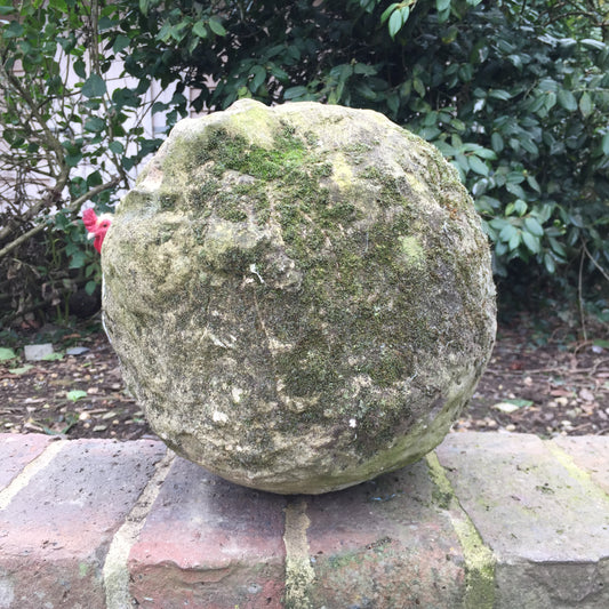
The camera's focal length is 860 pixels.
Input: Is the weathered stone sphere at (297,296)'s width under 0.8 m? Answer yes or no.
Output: Yes.
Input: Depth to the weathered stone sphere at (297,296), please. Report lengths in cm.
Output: 70.2 cm.
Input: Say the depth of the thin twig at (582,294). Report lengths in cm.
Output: 143.4 cm.
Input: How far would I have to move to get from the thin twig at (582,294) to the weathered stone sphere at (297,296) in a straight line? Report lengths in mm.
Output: 869 mm.
